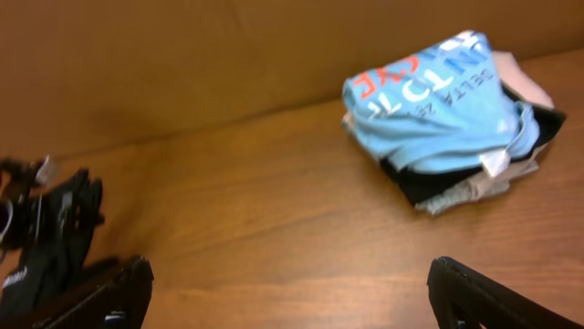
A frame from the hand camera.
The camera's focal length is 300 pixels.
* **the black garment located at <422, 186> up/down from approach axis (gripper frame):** 14.0 centimeters down
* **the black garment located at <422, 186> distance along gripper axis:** 30.9 centimeters
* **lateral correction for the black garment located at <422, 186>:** right
